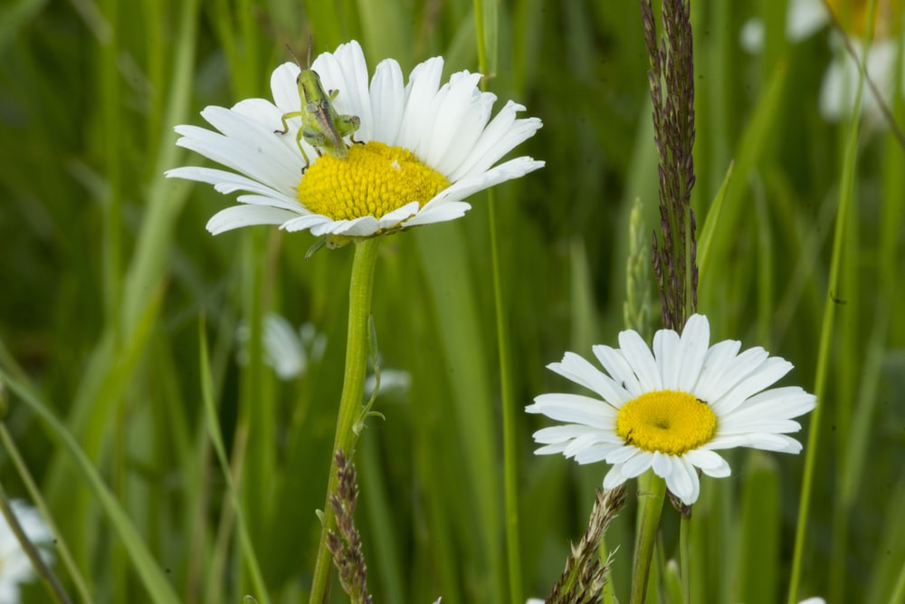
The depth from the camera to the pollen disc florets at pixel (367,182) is twenty centimetres.
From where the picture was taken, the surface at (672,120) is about eighteen centimetres away.
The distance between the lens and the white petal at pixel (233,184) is nineteen centimetres.
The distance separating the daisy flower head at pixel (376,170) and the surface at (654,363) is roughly four centimetres.
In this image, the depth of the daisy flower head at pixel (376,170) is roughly twenty centimetres.
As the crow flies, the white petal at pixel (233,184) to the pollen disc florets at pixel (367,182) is two centimetres.
